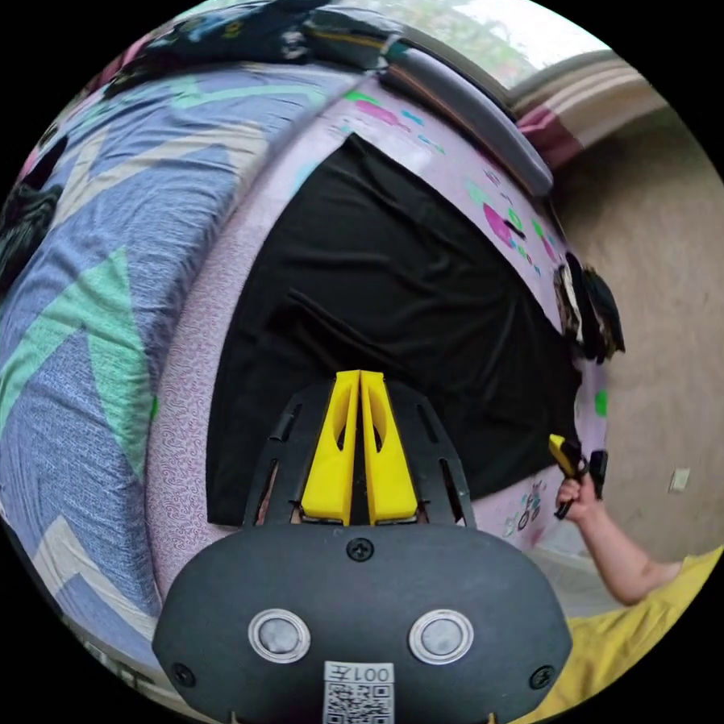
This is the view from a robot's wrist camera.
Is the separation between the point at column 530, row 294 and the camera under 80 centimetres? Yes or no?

yes

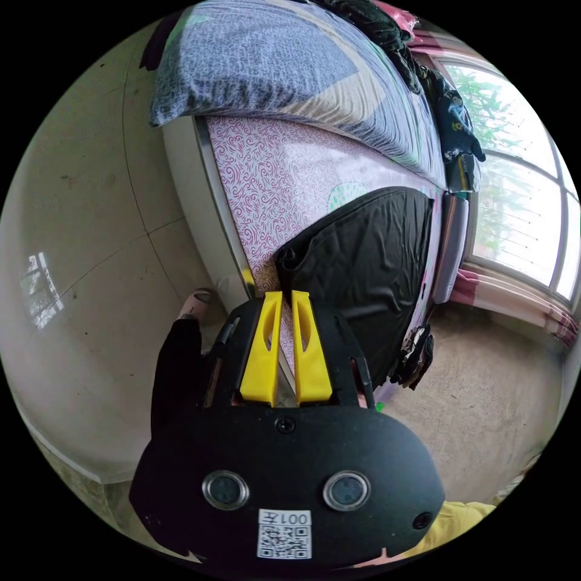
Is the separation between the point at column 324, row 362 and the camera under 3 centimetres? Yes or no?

no

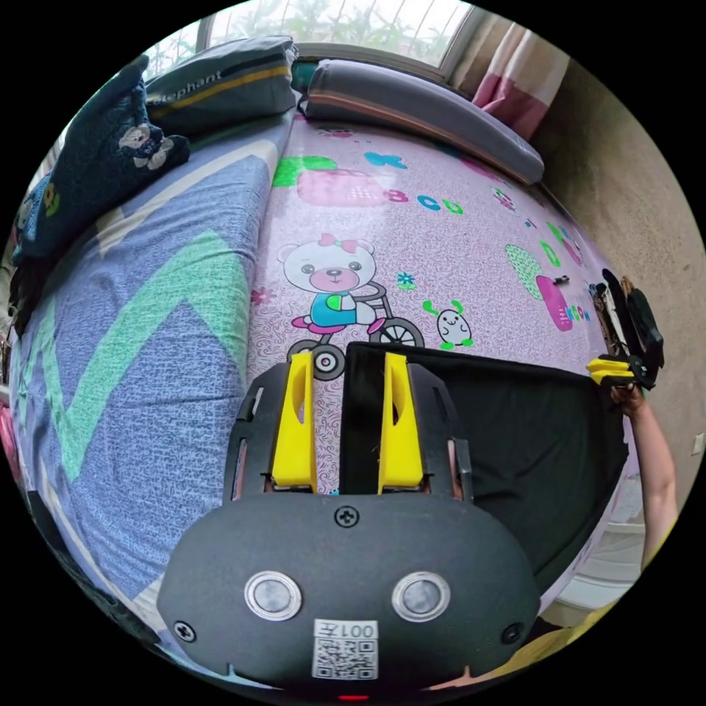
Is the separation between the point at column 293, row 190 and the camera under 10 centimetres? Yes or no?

no

